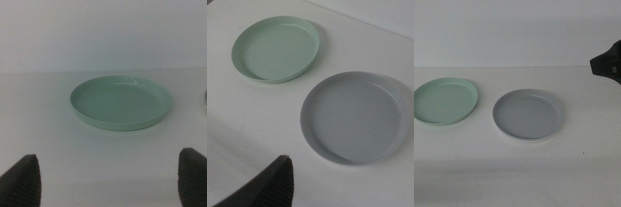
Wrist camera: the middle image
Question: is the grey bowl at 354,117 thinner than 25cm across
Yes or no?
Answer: yes

